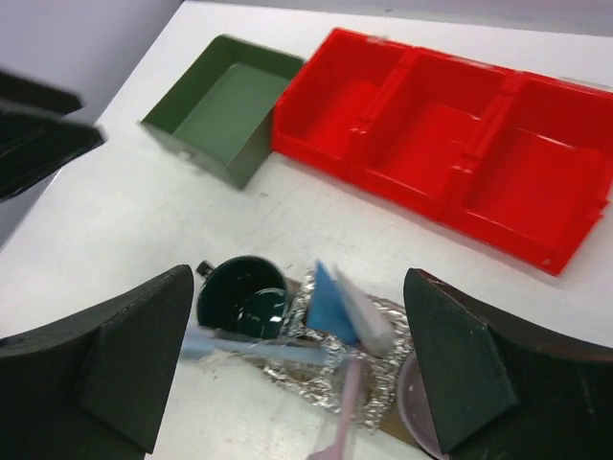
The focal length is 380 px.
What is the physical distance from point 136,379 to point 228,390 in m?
0.35

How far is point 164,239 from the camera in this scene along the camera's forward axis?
529 mm

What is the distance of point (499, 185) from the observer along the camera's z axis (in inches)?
16.92

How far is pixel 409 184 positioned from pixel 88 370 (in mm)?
428

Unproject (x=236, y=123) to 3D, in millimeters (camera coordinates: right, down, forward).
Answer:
(-106, -163, 583)

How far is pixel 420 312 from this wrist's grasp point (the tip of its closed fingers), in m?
0.05

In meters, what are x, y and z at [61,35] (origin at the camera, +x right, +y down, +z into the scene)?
(-0.424, -0.337, 0.651)

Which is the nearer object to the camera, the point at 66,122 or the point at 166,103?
the point at 66,122

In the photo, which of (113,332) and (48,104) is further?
(48,104)

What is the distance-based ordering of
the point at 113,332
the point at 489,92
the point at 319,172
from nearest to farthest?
the point at 113,332, the point at 489,92, the point at 319,172

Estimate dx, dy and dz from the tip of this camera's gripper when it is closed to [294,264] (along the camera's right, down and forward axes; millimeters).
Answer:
(-9, 24, 311)

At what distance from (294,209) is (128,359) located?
40.4 cm

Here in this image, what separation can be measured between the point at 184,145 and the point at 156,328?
0.44 metres

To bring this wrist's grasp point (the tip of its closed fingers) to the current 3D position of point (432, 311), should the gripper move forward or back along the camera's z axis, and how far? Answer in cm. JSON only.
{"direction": "back", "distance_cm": 3.2}

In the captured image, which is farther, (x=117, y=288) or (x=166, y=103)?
(x=166, y=103)

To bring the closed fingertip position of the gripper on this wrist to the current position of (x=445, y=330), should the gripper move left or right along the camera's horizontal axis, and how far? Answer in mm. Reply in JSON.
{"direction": "right", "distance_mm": 43}

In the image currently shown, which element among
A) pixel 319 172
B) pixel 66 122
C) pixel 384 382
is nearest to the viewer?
pixel 66 122

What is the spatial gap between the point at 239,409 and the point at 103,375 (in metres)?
0.36

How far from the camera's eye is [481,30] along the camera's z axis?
0.54m

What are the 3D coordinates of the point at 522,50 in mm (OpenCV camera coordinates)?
(295, -241, 504)

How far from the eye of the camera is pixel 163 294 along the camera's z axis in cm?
11.8

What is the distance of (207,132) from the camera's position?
0.59 m

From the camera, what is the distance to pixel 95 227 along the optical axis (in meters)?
0.57

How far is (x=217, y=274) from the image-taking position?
359 millimetres

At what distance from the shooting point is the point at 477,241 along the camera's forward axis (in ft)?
1.35

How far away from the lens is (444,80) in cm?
45.4

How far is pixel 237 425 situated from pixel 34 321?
344 mm
